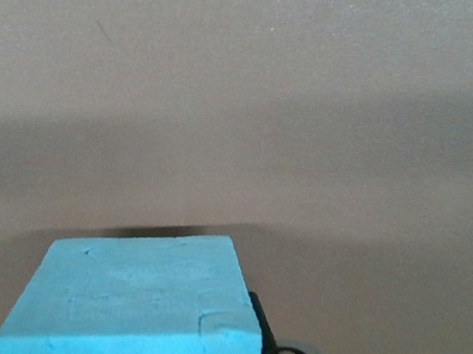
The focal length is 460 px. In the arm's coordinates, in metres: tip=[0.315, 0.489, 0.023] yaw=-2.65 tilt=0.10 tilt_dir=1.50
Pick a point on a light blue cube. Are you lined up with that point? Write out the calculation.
Light blue cube: pixel (128, 339)
Going straight down, the gripper lands at: (149, 274)
Error right in the image: about 0.003 m
Error up in the image: about 0.026 m, ignoring height (the point only appears below the landing spot because of the viewpoint)
Image right, in the arm's axes = (cos(yaw), sin(yaw)) = (cos(-2.65), sin(-2.65)) = (-0.882, -0.472)
Image up, in the arm's axes = (-sin(yaw), cos(yaw)) = (0.472, -0.882)
Move = error right * image right + error up * image up = 0.003 * (-0.882, -0.472) + 0.026 * (0.472, -0.882) = (0.010, -0.024) m
Goal = tip + move = (0.315, 0.489) + (0.010, -0.024) = (0.325, 0.465) m
Length of the move = sqrt(0.010^2 + (-0.024)^2) = 0.026 m
Lined up (within 0.02 m)? 0.026 >= 0.02, so no
